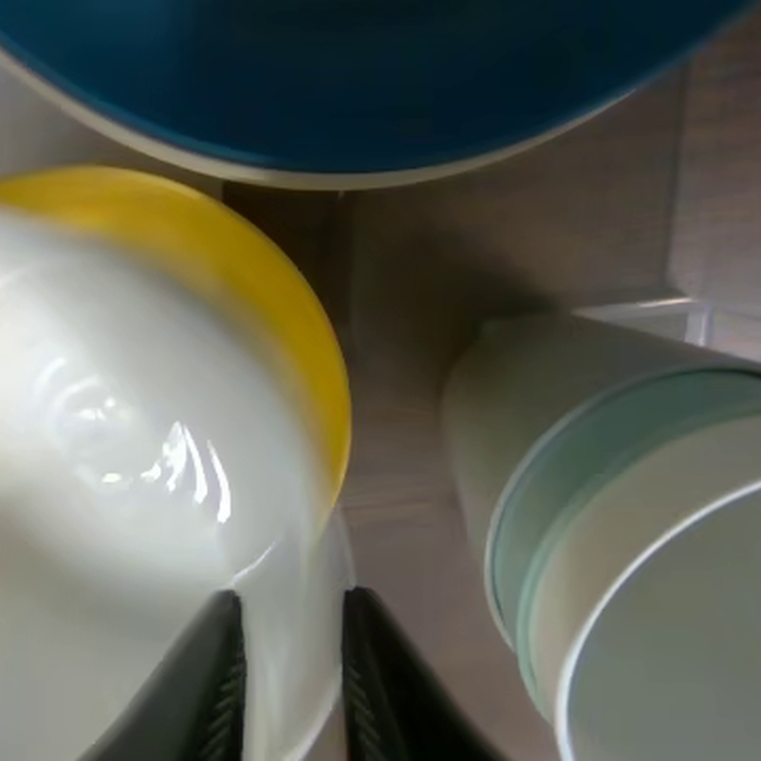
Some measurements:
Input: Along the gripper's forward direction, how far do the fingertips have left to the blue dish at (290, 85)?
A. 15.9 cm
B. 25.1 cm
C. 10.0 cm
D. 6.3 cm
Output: C
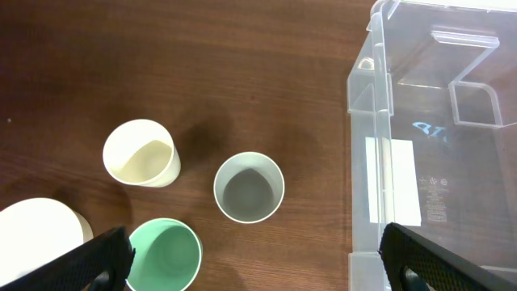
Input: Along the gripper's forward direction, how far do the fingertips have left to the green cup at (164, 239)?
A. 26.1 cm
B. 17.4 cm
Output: B
